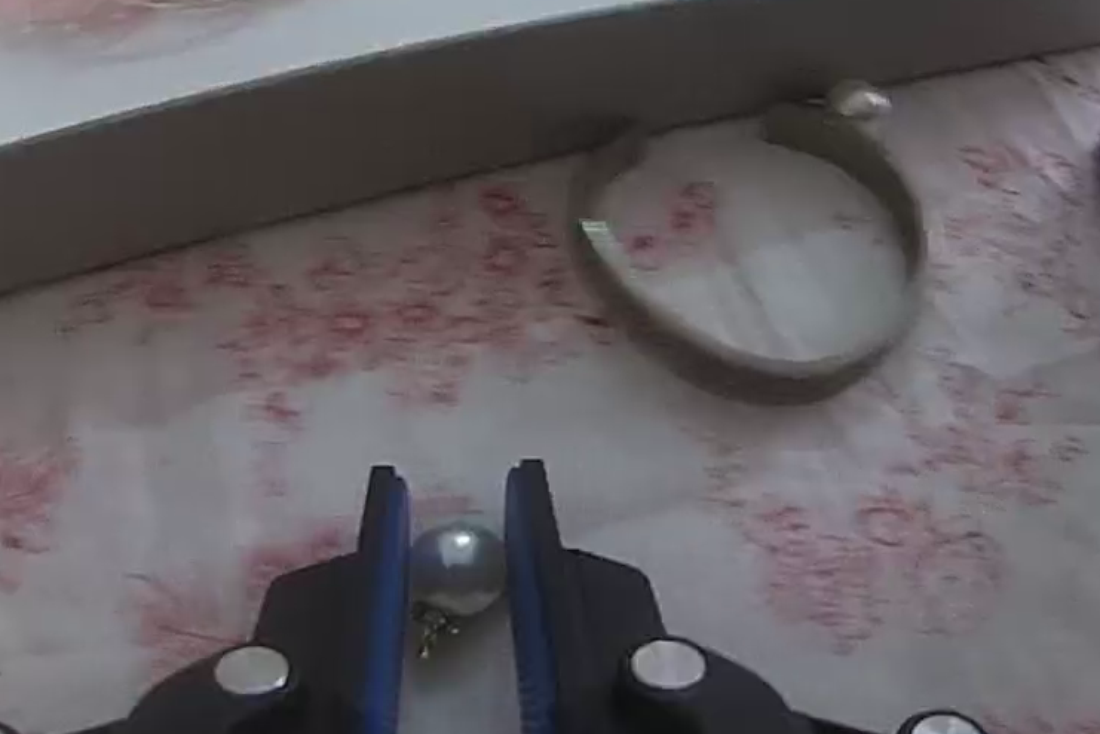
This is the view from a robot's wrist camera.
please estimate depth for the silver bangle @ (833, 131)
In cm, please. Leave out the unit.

17.1

